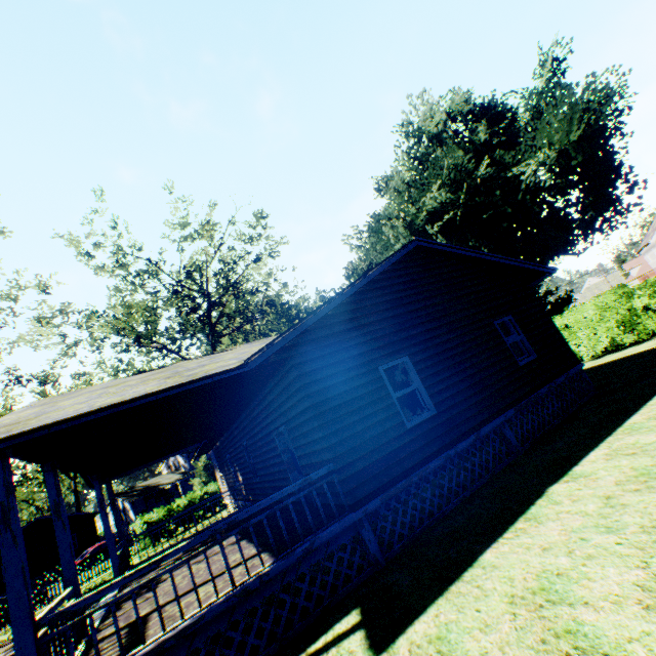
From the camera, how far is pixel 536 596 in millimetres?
3941

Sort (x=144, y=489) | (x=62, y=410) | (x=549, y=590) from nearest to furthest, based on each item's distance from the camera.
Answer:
(x=549, y=590) → (x=62, y=410) → (x=144, y=489)

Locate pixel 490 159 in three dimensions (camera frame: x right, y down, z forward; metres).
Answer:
(15.79, -16.39, 31.88)

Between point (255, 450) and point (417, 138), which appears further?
point (417, 138)

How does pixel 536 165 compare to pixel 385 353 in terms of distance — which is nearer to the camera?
pixel 385 353

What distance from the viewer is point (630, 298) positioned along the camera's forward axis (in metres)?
15.7

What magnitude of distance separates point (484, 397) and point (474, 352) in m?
1.36

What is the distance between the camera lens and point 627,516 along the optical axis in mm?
4586

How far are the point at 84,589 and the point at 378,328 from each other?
23988 mm

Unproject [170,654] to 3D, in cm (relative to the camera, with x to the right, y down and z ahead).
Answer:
(-227, 471, 473)

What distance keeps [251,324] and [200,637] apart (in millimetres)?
28890

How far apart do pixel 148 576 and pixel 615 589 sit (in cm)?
1152

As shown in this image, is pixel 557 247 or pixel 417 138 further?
pixel 417 138

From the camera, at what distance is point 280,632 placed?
5.32 meters

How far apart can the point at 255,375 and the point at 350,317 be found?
2.78 m

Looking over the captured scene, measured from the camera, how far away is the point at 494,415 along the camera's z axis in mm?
9000

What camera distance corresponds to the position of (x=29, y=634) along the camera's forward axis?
4.25m

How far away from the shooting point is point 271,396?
907 cm

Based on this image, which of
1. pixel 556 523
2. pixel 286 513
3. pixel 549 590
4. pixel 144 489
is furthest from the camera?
pixel 144 489

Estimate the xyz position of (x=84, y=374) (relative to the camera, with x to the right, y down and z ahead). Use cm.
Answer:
(-1738, 333, 2342)

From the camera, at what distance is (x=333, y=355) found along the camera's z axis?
25.6 feet

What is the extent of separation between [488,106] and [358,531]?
117ft

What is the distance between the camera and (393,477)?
23.3ft
